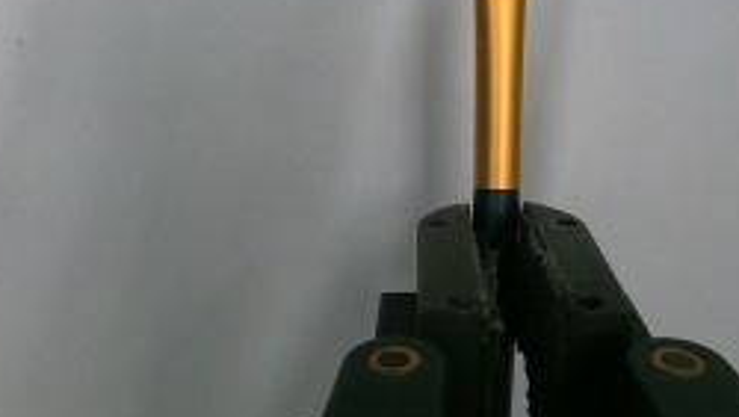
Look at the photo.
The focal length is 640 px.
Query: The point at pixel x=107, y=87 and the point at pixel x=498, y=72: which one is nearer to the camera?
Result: The point at pixel x=498, y=72
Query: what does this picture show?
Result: a dark gripper is holding a slim gold and black stick-like object in front of a plain pale grey background.
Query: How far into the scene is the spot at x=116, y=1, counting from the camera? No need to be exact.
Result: 14 centimeters
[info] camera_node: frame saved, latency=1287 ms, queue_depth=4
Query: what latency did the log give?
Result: the log gave a latency of 1287 ms.
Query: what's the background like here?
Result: plain, pale grey with soft shadows
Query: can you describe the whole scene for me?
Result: two dark gripper fingers come up from the bottom right and close around a thin object with a shiny gold upper part and a dark lower part. the object runs up out of the top of the view. behind it there's just a plain greyish surface with faint shadows.
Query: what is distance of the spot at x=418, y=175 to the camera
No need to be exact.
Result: 13 centimeters
